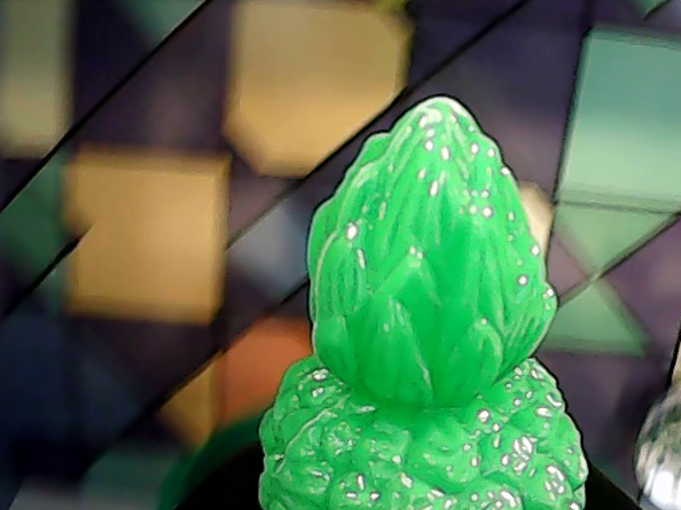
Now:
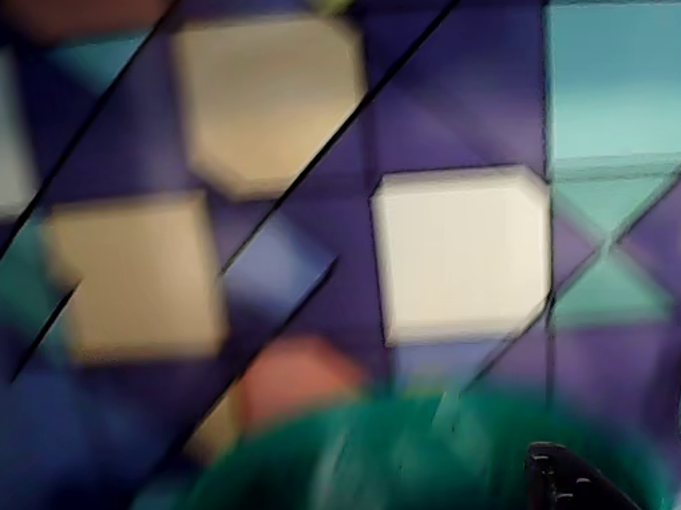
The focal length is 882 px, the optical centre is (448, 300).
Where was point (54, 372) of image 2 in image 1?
[41, 314]
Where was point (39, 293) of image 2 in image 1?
[49, 234]
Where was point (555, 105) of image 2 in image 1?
[576, 130]
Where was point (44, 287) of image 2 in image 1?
[56, 228]
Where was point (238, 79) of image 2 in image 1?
[287, 57]
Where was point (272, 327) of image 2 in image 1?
[266, 306]
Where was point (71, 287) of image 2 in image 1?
[80, 232]
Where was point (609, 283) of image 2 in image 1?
[591, 312]
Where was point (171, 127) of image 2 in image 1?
[213, 91]
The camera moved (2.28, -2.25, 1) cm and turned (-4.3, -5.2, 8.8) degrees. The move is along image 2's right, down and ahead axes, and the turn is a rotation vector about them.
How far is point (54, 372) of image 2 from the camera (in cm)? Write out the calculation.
Same point in image 1: (41, 314)
Lens distortion: too large to triangulate
Depth ≈ 28.3 cm
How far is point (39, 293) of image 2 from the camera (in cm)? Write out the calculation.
Same point in image 1: (49, 234)
Lens distortion: too large to triangulate
Depth ≈ 27.1 cm
